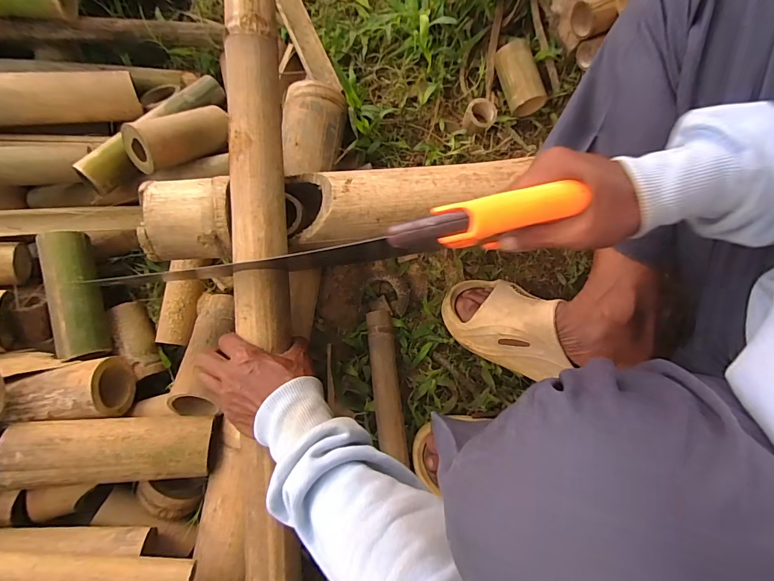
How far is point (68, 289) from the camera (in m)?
0.462
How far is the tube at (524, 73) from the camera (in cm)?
62.7
